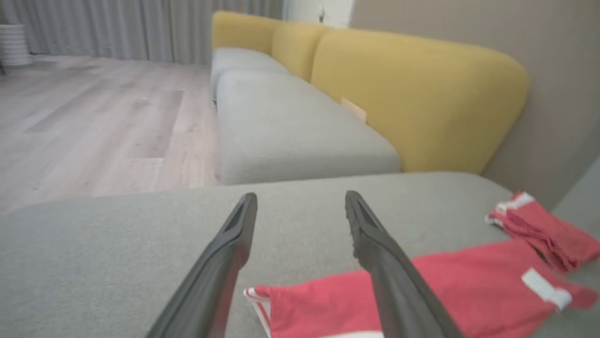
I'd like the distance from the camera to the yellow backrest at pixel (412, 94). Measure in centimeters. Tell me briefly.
The range from the camera to the yellow backrest at pixel (412, 94) is 77.9 centimeters.
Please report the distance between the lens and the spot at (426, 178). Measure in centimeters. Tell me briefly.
From where the picture was taken, the spot at (426, 178) is about 57.2 centimeters away.
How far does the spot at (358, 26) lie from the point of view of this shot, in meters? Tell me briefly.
The spot at (358, 26) has a depth from the camera of 1.568 meters.
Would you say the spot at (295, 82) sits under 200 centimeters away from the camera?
Yes
